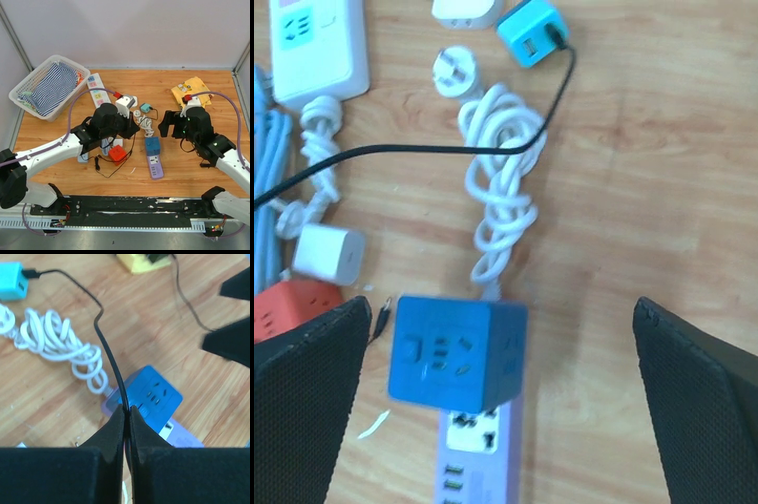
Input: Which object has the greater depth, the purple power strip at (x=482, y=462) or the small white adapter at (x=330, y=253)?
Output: the small white adapter
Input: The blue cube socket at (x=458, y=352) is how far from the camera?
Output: 240 millimeters
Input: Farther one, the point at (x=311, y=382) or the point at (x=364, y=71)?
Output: the point at (x=364, y=71)
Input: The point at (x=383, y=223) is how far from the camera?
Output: 372 millimeters
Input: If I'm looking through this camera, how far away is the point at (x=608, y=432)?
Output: 299 millimeters
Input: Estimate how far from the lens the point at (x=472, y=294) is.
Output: 341 millimeters
